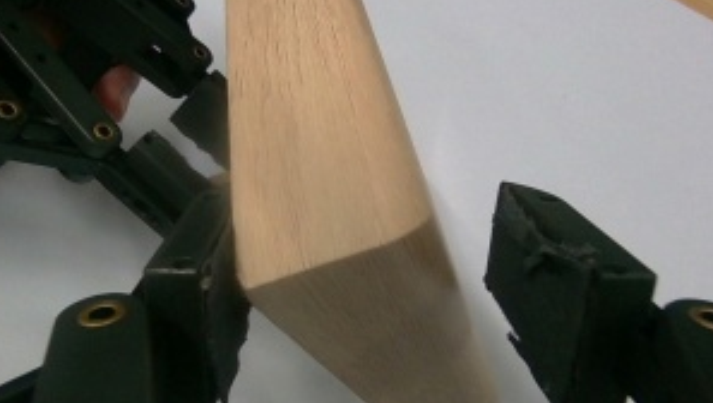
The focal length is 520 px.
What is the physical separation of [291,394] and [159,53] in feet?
0.402

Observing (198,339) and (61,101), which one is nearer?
(198,339)

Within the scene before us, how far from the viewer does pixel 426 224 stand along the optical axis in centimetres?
7.4

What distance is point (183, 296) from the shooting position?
0.218ft

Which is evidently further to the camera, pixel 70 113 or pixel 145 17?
pixel 145 17

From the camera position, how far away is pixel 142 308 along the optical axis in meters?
0.065

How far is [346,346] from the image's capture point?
8.9cm

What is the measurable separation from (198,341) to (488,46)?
0.285 meters

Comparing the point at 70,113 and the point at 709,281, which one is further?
the point at 709,281

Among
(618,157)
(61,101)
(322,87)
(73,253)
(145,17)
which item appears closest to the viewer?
(322,87)

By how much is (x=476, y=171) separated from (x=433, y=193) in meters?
0.026

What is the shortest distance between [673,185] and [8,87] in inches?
10.50

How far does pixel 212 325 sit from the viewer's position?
69mm

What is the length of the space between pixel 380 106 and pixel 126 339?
0.172 ft

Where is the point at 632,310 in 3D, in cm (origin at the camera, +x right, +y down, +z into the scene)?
(3.5, 1.4, 6.9)

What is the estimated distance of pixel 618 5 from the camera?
35.3cm

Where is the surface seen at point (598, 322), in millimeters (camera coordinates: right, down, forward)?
(31, 16, 69)

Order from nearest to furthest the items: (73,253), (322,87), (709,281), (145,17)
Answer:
1. (322,87)
2. (145,17)
3. (73,253)
4. (709,281)

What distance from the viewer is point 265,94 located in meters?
0.093

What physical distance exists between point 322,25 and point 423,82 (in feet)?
0.625

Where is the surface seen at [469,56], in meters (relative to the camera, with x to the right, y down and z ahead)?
(0.064, -0.084, 0.304)

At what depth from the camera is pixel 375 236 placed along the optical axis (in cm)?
7.2

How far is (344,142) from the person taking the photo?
83 mm
